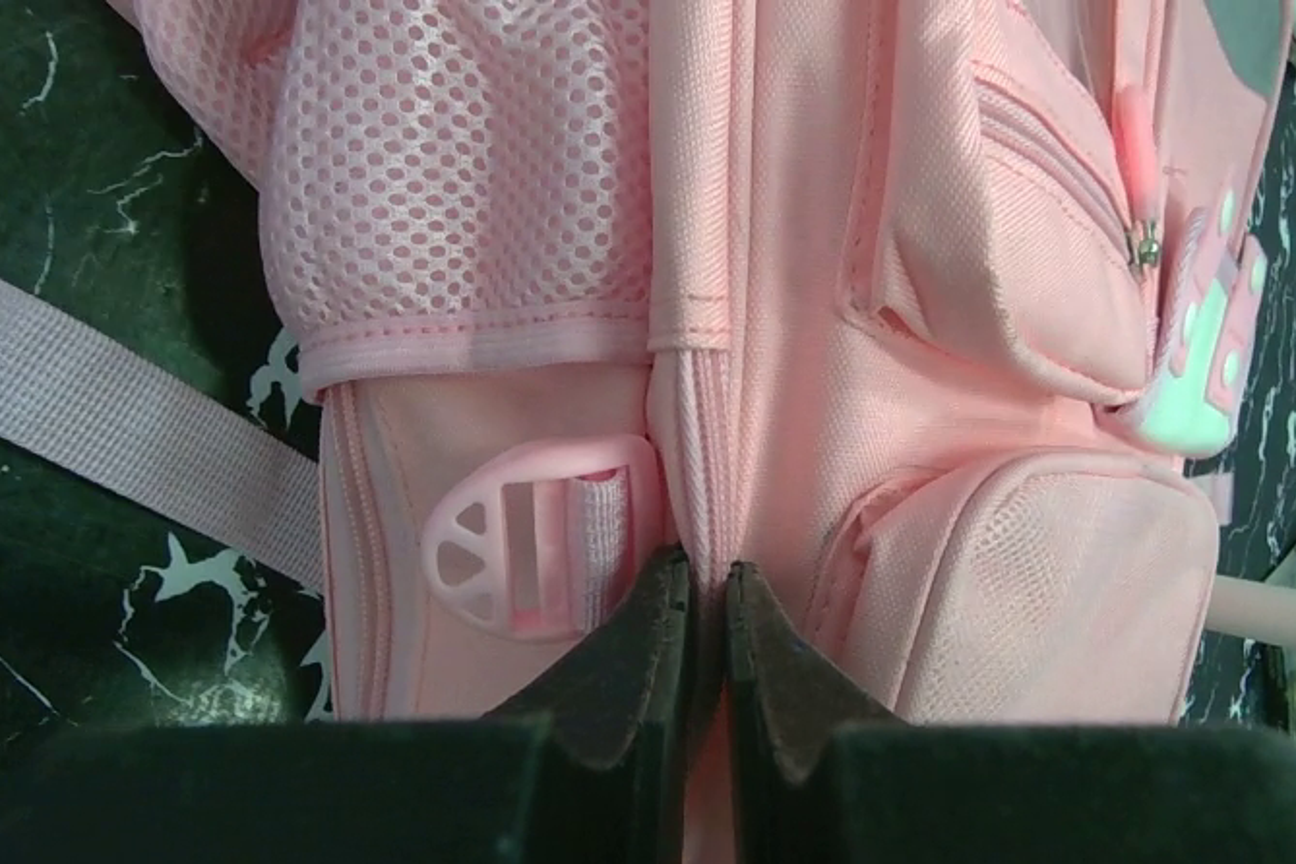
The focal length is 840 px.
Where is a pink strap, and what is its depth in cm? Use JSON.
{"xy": [20, 369], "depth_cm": 16.1}
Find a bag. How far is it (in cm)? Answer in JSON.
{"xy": [789, 301], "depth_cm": 13.8}
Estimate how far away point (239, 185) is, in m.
0.182
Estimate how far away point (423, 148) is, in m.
0.133
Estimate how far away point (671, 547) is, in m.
0.135
